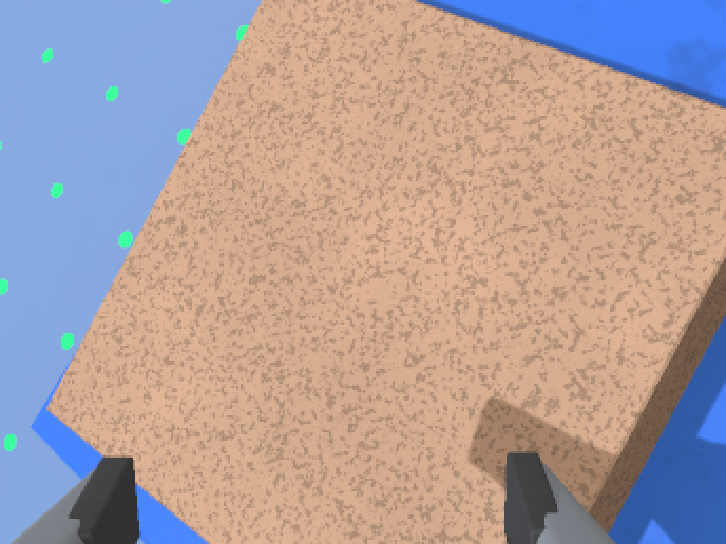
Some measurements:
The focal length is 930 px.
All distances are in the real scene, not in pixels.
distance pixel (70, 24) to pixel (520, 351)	11 inches
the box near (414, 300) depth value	10 inches
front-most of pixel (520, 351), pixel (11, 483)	pixel (520, 351)
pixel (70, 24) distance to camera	16 inches
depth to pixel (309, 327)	11 inches
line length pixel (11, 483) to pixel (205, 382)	5 inches
